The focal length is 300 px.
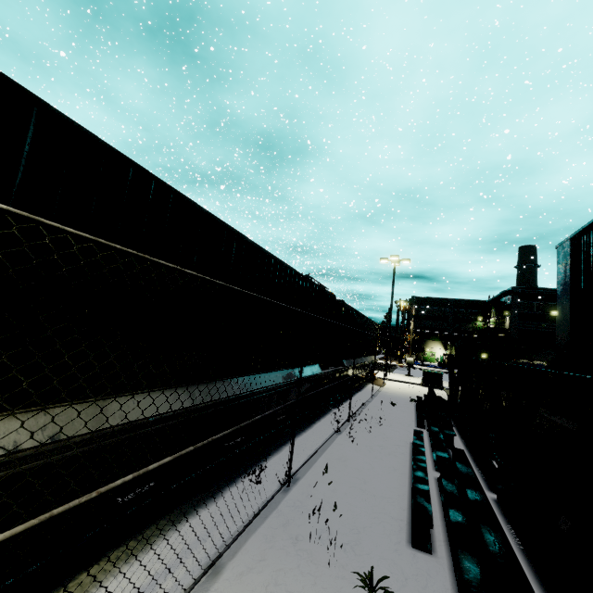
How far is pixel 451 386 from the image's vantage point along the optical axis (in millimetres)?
13891

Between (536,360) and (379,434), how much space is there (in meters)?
53.2

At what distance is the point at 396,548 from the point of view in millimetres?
3977

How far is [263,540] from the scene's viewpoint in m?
3.83

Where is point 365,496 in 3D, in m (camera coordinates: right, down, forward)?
(1.22, 3.54, 5.26)

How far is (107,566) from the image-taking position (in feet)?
9.54

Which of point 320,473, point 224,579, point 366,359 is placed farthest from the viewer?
point 366,359

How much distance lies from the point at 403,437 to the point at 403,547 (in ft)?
17.4

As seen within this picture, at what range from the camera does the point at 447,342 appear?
6669cm

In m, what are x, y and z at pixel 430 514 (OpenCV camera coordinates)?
(1.91, 3.11, 4.23)

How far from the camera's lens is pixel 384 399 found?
1488 cm

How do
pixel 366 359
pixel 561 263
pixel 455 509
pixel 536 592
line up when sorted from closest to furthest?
pixel 536 592, pixel 455 509, pixel 561 263, pixel 366 359

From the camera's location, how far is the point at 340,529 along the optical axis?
4.24m

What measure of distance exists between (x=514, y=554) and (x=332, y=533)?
84.8 inches

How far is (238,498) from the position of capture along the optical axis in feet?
14.6

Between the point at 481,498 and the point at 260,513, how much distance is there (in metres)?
3.14

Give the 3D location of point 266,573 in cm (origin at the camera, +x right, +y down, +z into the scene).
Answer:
(-34, 309, 331)

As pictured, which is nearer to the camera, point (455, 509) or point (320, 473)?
point (455, 509)

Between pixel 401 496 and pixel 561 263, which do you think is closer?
pixel 401 496

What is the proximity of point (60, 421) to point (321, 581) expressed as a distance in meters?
3.20

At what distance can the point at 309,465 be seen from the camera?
623cm

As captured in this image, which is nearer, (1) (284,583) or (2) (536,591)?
(1) (284,583)

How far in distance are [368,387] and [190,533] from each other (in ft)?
49.2
